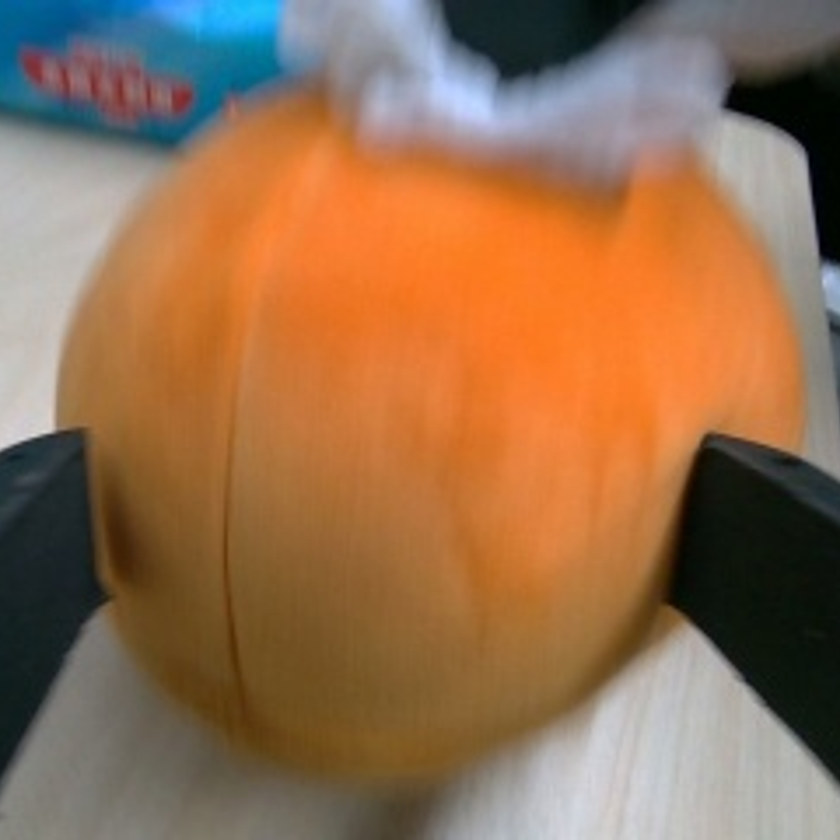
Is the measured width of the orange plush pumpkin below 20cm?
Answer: Yes
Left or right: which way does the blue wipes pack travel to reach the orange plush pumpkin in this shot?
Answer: Right
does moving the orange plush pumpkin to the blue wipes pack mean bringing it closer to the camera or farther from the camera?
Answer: Farther
